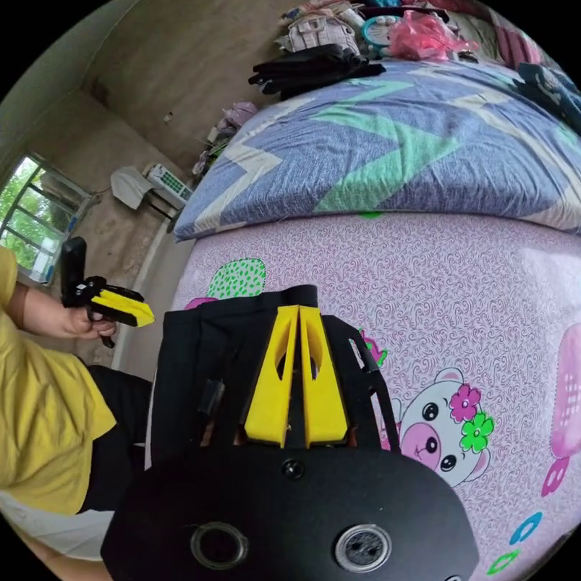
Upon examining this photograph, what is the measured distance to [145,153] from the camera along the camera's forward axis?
1954mm

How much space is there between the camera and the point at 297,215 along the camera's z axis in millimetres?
300

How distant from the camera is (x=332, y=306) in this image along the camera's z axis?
22.3cm

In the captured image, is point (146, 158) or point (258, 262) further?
point (146, 158)

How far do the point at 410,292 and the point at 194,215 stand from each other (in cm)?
41.9

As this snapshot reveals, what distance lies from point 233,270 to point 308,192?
0.552 feet

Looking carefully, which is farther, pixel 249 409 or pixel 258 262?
pixel 258 262

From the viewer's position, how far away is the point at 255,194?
0.310m

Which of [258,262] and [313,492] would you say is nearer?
[313,492]

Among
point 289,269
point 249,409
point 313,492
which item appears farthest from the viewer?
point 289,269

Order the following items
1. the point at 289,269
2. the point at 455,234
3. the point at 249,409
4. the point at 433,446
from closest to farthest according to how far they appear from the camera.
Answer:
the point at 249,409, the point at 433,446, the point at 455,234, the point at 289,269

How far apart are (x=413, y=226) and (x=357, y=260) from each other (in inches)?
3.23

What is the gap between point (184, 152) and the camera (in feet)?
7.175

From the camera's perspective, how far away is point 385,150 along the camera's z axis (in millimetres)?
222

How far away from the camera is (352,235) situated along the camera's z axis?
24.8cm

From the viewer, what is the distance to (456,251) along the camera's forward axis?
17.7 cm

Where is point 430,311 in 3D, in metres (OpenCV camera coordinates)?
(0.135, 0.017, 0.171)

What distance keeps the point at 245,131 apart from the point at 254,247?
44.6cm

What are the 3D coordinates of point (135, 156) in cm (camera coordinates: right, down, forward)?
(-193.6, -175.7, 184.4)

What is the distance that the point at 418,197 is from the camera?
200mm

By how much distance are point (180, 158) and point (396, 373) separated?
326.7 centimetres

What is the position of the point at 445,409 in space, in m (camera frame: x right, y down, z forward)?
(0.137, 0.100, 0.129)

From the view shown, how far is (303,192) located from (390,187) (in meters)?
0.113
